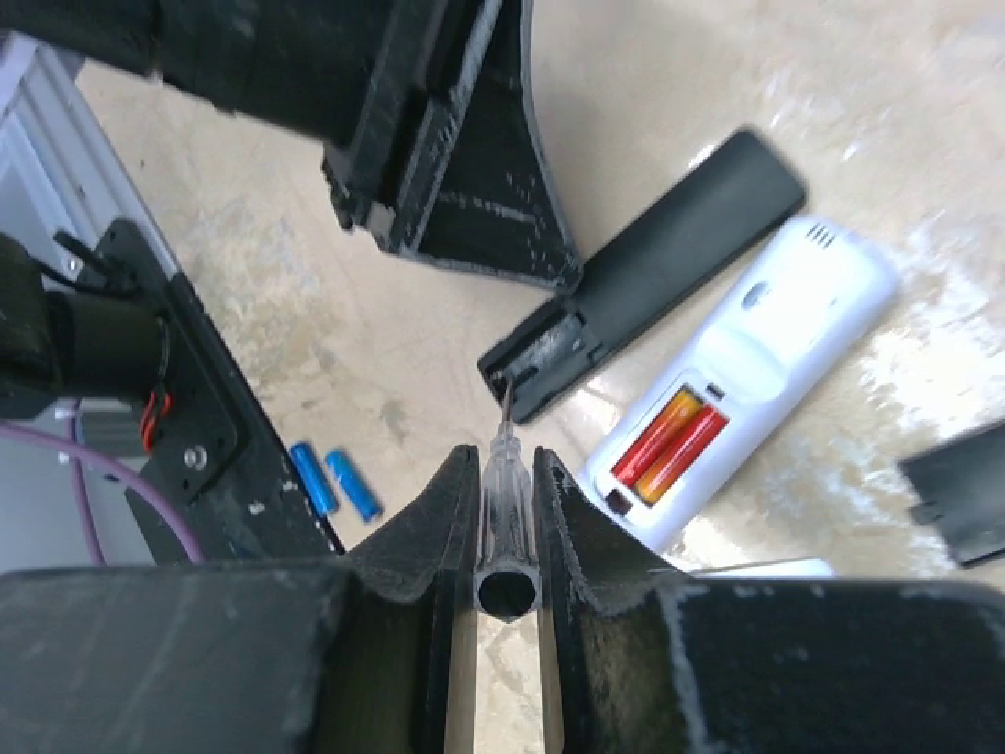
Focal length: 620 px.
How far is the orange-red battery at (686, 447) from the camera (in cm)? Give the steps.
True size ≈ 4.3 cm
Edges: (641, 499), (718, 412)
Size in the image = √((718 − 641)² + (499 − 412)²) = 116 px
Depth = focal length × true size ÷ size in the image = 620 × 4.3 ÷ 116 = 23.0 cm
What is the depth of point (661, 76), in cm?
25.7
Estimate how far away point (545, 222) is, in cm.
23.0
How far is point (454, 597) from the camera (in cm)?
7.2
